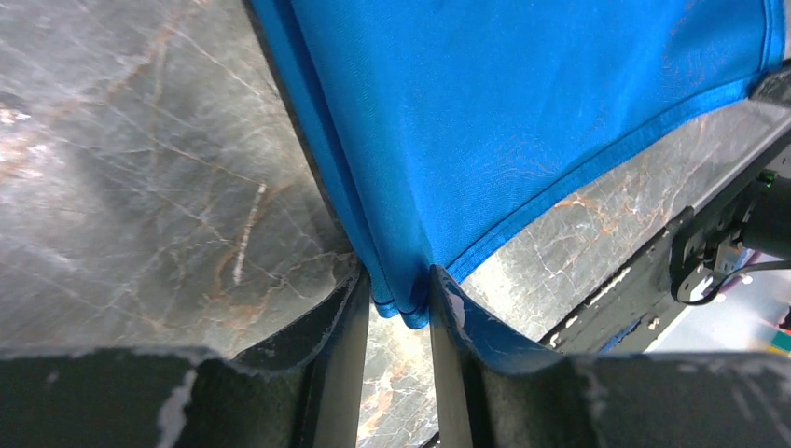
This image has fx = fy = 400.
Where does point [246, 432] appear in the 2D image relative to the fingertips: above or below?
below

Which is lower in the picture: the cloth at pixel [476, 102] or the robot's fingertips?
the robot's fingertips

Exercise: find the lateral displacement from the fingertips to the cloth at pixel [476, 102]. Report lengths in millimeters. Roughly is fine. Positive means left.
-30

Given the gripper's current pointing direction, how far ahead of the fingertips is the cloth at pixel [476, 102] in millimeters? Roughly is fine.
51

